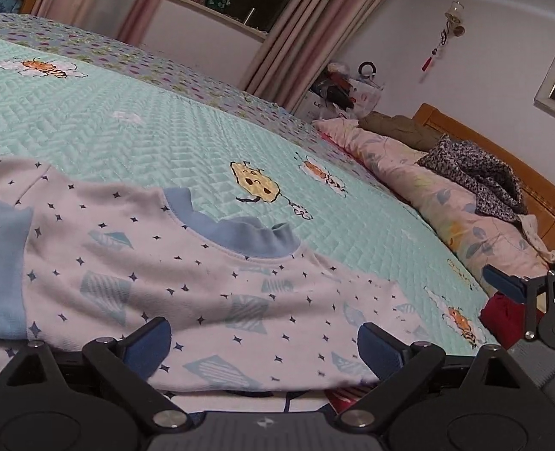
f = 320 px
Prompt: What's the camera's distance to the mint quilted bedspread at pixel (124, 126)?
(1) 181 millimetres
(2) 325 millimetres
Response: (2) 325 millimetres

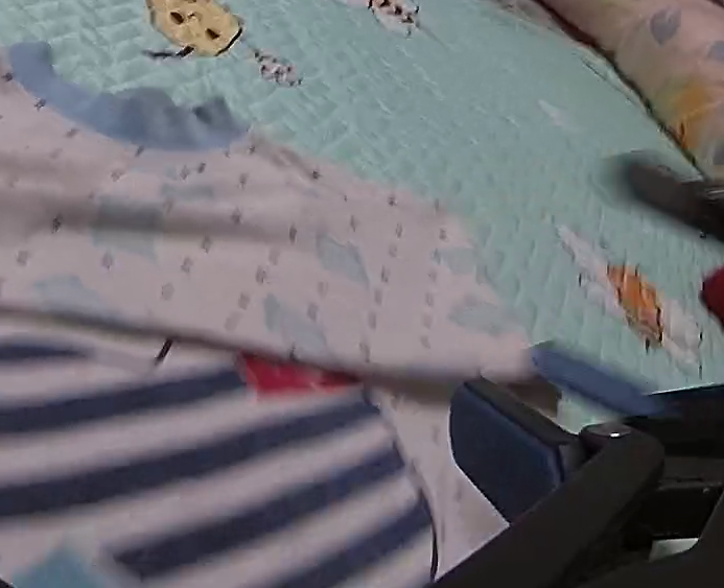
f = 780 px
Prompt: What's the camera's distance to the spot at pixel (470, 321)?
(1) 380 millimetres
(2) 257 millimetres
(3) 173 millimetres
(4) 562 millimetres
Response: (1) 380 millimetres

